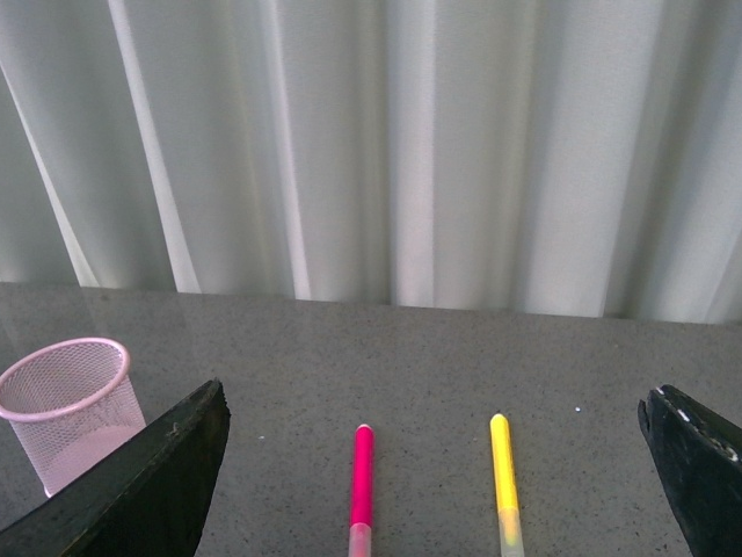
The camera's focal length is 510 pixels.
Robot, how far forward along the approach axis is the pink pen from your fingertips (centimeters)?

15.0 cm

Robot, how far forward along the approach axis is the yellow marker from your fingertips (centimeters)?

16.8 cm

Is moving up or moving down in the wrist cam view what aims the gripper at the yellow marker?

Down

